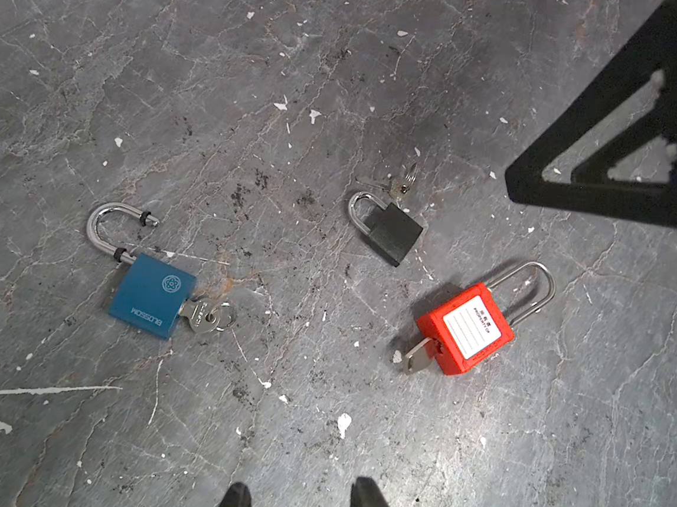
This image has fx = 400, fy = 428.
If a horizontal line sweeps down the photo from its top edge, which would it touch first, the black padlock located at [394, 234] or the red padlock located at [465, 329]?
The black padlock

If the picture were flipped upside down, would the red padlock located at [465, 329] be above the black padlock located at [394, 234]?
Yes

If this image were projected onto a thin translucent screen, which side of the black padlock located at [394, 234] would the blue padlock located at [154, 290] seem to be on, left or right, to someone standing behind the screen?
Right

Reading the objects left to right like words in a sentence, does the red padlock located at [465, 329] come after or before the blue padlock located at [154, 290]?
After

